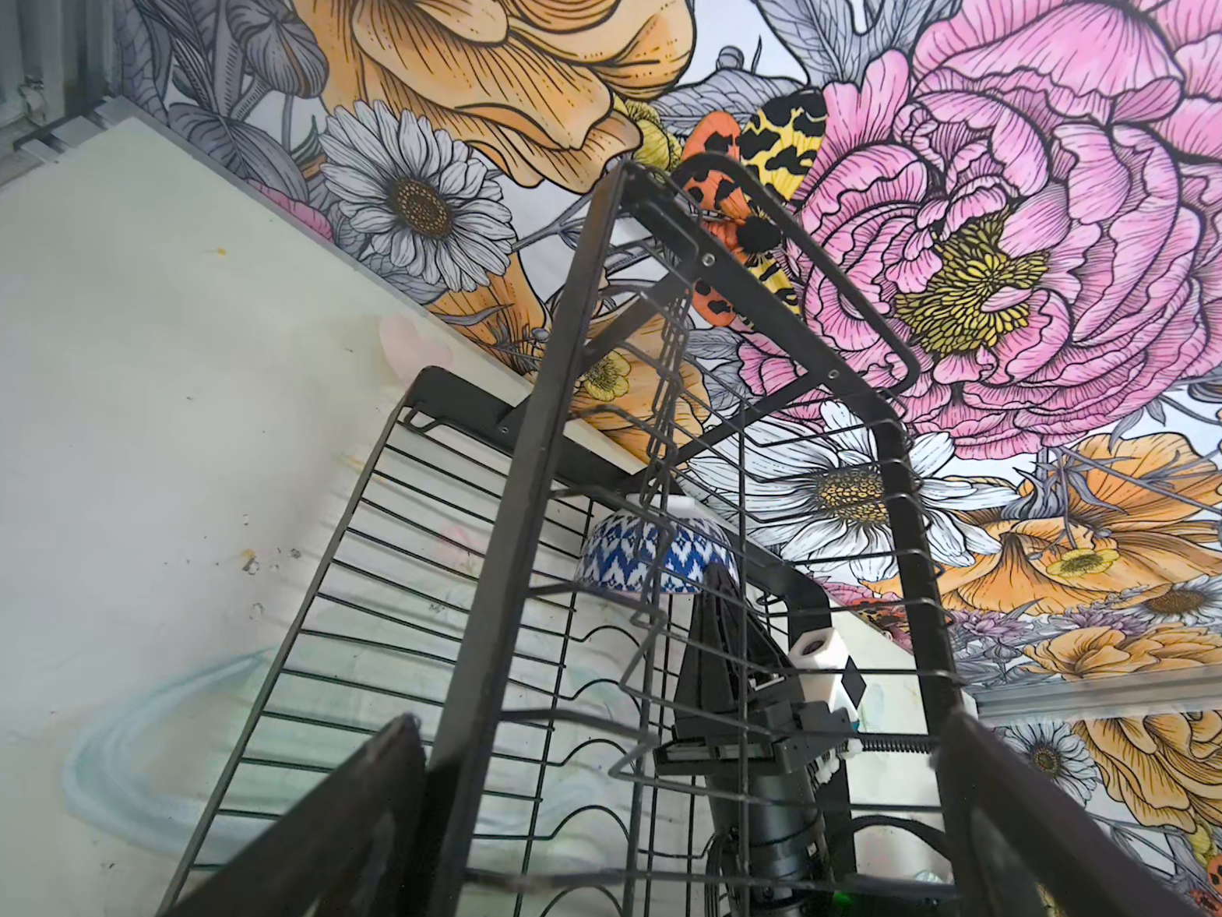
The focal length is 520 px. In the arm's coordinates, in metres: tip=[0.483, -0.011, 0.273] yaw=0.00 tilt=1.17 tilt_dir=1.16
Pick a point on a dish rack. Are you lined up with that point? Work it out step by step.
Dish rack: at (561, 803)
Where the gripper would land, going straight down: (323, 773)
Error right in the image: about 0.129 m
Error up in the image: about -0.013 m
Image right, in the arm's axes = (cos(yaw), sin(yaw)) = (cos(0.00), sin(0.00)) = (1.000, 0.000)
Image up, in the arm's axes = (-sin(yaw), cos(yaw)) = (0.000, 1.000)
Move = error right * image right + error up * image up = 0.129 * (1.000, 0.000) + (-0.013) * (0.000, 1.000) = (0.129, -0.013) m
Goal = tip + move = (0.483, -0.011) + (0.129, -0.013) = (0.612, -0.024) m
Length of the move = sqrt(0.129^2 + (-0.013)^2) = 0.130 m
Lined up (within 0.02 m)? 0.130 >= 0.02, so no
